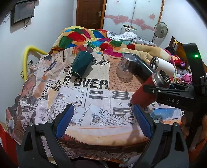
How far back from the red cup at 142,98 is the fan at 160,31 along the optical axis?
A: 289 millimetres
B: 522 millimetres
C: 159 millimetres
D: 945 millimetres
D: 945 millimetres
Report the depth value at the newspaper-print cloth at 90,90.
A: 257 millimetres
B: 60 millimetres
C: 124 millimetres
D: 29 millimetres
A: 257 millimetres
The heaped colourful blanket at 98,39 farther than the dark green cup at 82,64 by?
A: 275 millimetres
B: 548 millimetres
B: 548 millimetres
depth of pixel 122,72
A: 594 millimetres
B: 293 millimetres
B: 293 millimetres
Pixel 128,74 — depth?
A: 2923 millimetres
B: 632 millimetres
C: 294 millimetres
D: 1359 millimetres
C: 294 millimetres
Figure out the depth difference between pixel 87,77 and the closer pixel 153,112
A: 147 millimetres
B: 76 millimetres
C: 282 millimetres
B: 76 millimetres
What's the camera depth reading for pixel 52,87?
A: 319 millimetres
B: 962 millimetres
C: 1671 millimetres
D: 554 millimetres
A: 319 millimetres
